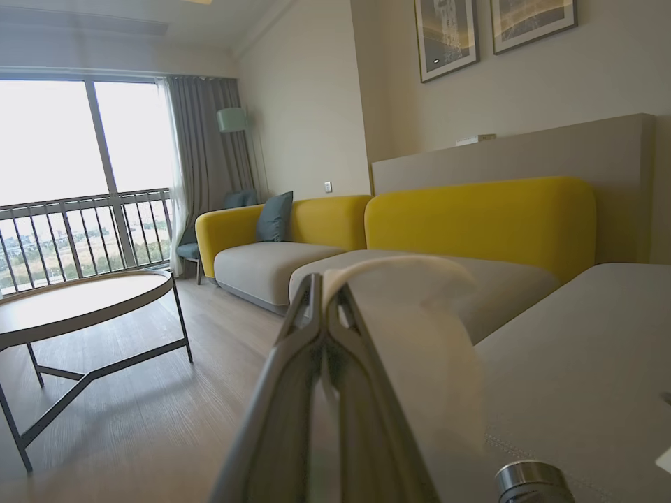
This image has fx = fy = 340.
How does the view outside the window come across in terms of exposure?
The sky outside is overexposed and looks almost pure white.
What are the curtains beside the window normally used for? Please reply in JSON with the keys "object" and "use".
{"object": "curtains", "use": "blocking light and giving privacy at a window"}
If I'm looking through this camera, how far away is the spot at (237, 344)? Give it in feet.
5.7 ft.
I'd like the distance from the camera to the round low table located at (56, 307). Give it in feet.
3.8 ft.
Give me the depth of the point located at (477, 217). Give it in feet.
4.8 ft.
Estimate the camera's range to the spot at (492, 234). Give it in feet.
4.6 ft.
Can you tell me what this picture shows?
It shows a living room with yellow and grey seating, a low table and a large window, seen from behind a gripper holding a piece of thin white material.
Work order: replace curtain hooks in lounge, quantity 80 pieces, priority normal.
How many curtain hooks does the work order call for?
The work order calls for 80 pieces.
